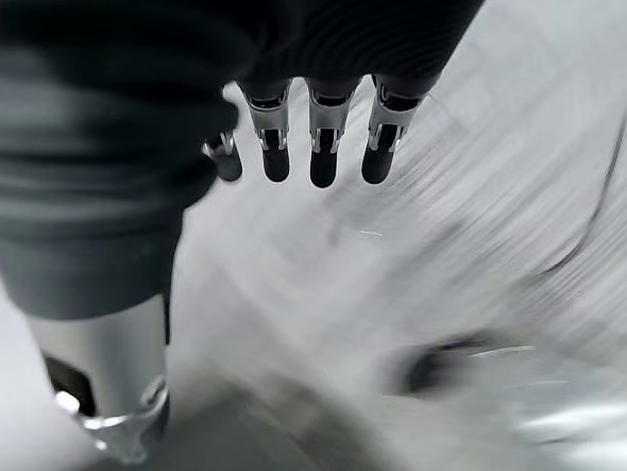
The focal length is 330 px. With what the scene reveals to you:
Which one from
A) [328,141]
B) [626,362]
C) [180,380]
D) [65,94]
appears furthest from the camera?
[180,380]

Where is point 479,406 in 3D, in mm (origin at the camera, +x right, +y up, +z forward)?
(281, -290, 572)

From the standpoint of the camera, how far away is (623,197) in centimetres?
57.6

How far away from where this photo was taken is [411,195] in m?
0.67

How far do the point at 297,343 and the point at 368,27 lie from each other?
662 millimetres

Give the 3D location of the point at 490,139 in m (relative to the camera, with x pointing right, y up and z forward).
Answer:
(0.323, 0.174, 0.648)

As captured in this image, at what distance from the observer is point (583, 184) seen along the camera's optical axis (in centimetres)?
59.5

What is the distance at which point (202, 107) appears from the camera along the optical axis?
0.05 meters

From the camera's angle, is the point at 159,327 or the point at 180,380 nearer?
the point at 159,327

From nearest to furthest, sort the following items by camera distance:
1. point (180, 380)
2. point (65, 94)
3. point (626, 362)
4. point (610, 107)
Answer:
point (65, 94)
point (626, 362)
point (610, 107)
point (180, 380)

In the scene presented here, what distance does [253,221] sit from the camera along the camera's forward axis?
0.75 meters

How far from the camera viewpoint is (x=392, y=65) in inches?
3.18

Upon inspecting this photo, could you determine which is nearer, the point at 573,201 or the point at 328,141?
the point at 328,141

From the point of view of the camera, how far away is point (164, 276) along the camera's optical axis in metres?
0.07

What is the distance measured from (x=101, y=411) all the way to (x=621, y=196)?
0.75 metres

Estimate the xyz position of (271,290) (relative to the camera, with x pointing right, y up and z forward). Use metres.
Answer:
(-0.090, -0.118, 0.708)

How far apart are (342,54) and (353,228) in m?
0.61

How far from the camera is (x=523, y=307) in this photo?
0.58 meters

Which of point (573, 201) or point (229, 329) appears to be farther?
point (229, 329)

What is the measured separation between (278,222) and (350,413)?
404 mm

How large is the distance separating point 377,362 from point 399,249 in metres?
0.22

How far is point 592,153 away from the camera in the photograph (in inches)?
23.65

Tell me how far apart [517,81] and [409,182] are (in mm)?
259
